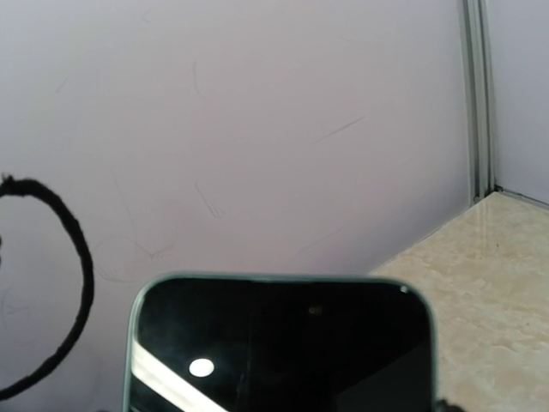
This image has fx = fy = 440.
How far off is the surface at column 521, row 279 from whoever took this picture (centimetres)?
45.6 cm.
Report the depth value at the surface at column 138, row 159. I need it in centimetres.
41.2 cm.
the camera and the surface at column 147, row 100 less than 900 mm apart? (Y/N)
Y.
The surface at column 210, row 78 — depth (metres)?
0.417 m.
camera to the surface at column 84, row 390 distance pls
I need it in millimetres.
467 mm.
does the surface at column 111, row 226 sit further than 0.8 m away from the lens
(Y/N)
N.
